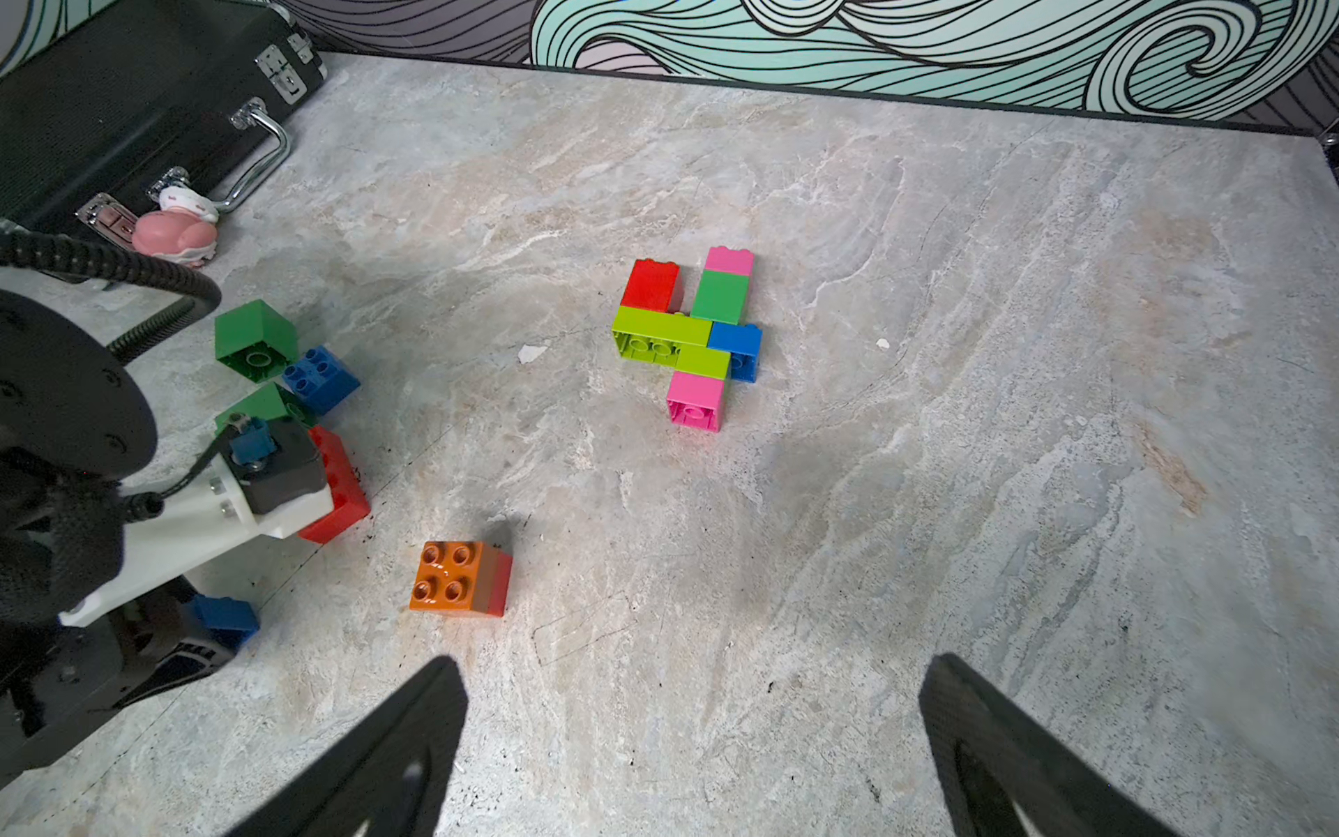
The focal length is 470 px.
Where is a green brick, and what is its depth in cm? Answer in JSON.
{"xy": [253, 333], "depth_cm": 33.1}
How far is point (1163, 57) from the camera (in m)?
0.400
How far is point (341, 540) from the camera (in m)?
0.286
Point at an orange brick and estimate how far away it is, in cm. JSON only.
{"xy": [457, 568], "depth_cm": 23.8}
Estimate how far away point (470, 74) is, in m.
0.501
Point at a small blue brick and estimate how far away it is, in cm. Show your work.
Pixel: (318, 379)
Opposite edges: (301, 358), (338, 402)
Span in pixels = √((338 - 301)² + (402 - 358)²) = 57 px
Real span ≈ 3.8 cm
Depth = focal length × real span / span in pixels = 470 × 3.8 / 57 = 31.3 cm
